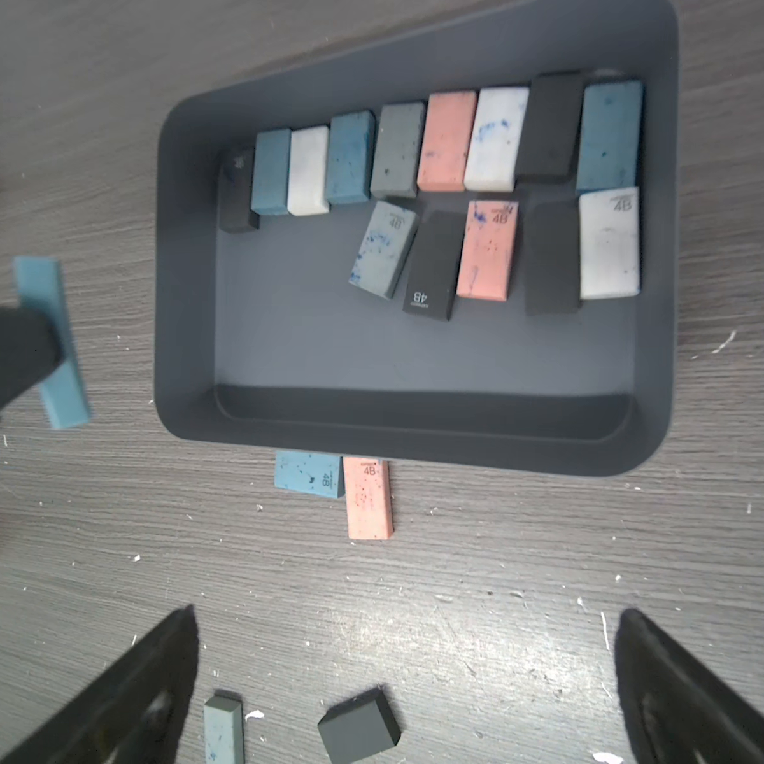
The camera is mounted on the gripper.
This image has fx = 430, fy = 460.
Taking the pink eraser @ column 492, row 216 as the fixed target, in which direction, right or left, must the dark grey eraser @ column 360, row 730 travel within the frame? right
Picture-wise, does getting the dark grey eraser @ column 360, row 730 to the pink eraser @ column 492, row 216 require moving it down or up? up
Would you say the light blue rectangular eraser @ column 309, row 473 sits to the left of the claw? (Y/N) Y
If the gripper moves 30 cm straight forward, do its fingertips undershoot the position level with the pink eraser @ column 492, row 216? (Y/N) N
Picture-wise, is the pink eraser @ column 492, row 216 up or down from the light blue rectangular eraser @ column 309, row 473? up
